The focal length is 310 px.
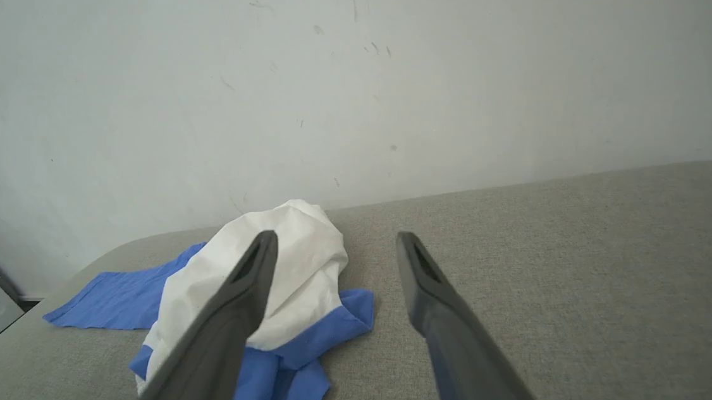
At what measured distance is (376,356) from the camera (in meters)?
0.224

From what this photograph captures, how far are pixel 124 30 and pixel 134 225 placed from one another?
0.542m

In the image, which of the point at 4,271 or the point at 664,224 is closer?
the point at 664,224

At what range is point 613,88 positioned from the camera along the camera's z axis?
0.439m

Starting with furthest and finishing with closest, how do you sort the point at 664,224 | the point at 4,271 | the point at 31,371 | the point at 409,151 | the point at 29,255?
1. the point at 4,271
2. the point at 29,255
3. the point at 409,151
4. the point at 31,371
5. the point at 664,224

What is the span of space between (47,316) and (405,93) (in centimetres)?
61.9

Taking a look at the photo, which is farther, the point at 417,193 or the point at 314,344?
the point at 417,193

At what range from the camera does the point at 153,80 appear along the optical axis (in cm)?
58.8

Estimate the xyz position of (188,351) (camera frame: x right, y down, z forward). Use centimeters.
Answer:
(-3.4, 3.1, 6.1)

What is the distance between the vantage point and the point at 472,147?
1.727ft

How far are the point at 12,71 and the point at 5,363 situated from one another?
71.3cm

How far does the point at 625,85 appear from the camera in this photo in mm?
434

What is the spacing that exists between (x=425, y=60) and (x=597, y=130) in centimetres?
27.6

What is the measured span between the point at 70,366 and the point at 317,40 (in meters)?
0.526

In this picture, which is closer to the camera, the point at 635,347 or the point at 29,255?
the point at 635,347

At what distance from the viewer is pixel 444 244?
322 mm

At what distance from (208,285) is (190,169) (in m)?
0.557

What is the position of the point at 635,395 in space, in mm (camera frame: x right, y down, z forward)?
(151, 106, 166)

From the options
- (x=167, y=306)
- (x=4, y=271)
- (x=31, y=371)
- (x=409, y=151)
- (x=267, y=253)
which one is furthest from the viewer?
(x=4, y=271)

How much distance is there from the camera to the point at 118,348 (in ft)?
0.987

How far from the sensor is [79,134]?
70.9 cm

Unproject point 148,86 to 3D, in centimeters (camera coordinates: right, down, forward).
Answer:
(-42.0, -23.1, 59.7)

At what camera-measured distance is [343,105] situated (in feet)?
1.754
